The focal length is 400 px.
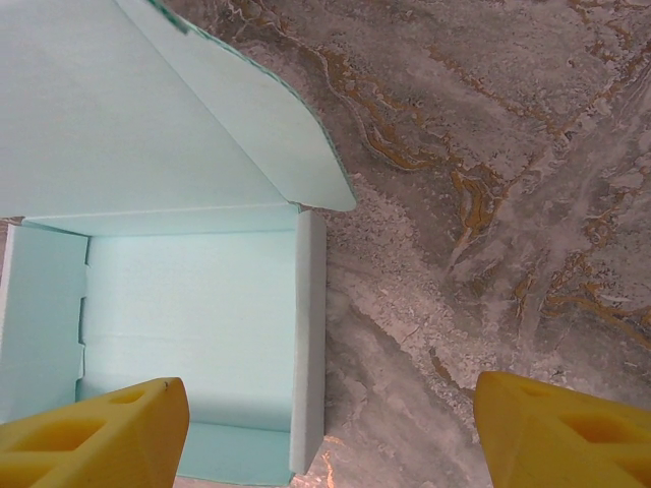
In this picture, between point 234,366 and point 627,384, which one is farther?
point 234,366

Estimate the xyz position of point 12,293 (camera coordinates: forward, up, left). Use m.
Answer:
(0.194, -0.024, 0.155)

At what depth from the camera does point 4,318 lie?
0.19 m

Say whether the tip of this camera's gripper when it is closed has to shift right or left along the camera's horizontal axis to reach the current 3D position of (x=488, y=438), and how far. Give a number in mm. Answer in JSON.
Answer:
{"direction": "right", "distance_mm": 35}

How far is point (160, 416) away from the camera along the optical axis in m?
0.08

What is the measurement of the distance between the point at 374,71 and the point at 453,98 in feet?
0.14

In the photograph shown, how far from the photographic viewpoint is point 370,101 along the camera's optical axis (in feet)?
0.66

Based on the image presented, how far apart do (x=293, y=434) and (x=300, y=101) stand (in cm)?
12.1

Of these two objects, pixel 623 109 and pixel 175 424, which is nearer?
pixel 175 424

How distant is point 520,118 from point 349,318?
0.12m

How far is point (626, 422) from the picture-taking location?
6.7 cm

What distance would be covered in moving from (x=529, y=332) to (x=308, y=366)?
0.10m

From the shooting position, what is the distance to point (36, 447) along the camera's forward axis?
67 millimetres

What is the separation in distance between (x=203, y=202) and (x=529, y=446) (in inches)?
5.51

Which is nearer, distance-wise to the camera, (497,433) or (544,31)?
(497,433)

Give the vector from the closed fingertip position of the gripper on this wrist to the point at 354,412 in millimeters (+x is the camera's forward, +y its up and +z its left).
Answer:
(90, -42, -12)

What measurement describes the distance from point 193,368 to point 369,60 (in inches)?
7.24

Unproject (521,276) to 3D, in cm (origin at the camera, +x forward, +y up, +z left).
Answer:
(17.2, -1.4, -8.4)

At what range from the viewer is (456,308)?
0.18m

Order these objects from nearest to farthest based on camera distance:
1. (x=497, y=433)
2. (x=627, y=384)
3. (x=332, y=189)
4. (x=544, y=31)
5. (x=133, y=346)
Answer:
(x=497, y=433) < (x=332, y=189) < (x=627, y=384) < (x=544, y=31) < (x=133, y=346)

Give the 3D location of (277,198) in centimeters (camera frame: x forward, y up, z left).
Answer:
(15.6, 1.8, 1.9)

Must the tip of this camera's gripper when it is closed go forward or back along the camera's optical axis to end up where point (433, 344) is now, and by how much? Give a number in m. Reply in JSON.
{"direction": "forward", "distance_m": 0.084}

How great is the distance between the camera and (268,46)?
22.0 centimetres

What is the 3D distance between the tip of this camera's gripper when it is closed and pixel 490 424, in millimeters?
36

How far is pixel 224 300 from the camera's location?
0.21m

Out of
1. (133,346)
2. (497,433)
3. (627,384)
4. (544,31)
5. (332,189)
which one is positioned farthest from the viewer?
(133,346)

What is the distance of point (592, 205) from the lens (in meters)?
0.17
